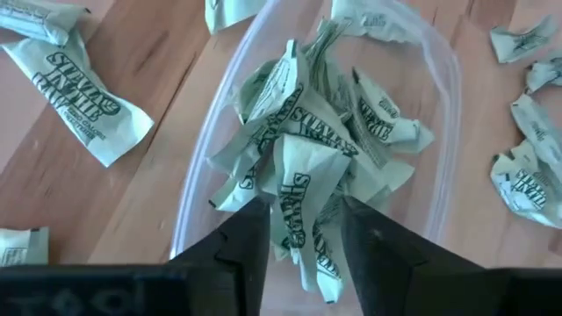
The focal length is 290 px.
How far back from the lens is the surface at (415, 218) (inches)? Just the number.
6.7
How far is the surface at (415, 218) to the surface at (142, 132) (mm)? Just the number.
155
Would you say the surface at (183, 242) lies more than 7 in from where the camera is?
no
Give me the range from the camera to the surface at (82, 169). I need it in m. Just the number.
0.120
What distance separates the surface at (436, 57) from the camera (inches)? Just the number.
7.3
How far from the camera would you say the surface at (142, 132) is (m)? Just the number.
0.123
